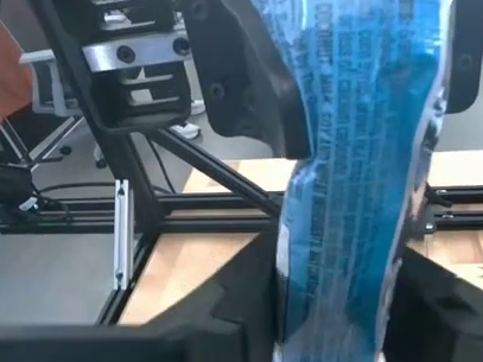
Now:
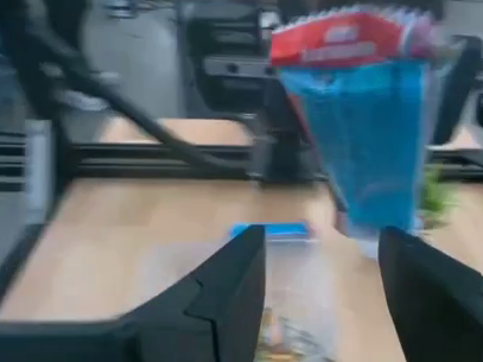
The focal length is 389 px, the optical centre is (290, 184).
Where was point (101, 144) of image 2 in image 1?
[181, 195]
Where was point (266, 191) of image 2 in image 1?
hidden
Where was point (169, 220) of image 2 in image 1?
hidden
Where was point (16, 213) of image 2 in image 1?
[102, 275]
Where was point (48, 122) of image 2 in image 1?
[128, 181]
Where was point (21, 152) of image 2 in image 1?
[109, 207]
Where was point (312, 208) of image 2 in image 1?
hidden
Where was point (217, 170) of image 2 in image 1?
hidden
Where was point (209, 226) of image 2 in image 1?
hidden
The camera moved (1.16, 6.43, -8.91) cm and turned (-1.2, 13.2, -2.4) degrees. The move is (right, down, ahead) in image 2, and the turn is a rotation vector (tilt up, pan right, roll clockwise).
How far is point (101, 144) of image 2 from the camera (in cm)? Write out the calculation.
Same point in image 1: (181, 195)
Lens distortion: small
With the camera's turn undone = (181, 195) rotated by (1.2, -13.2, 2.4) degrees = (76, 180)
Parallax in y = 180 - 144 = 36 px
Pixels from centre = 180 - 184 = -4 px
Depth = (focal length * move down - pixels from centre * move ahead) / parallax = (389 * 6.43 - (-4) * (-8.91)) / 36 = (2501.27 - 35.64) / 36 = 2465.63 / 36 = 68.5 cm
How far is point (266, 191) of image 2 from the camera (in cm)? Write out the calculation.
Same point in image 1: hidden, so can't triangulate
Depth: about 63.9 cm
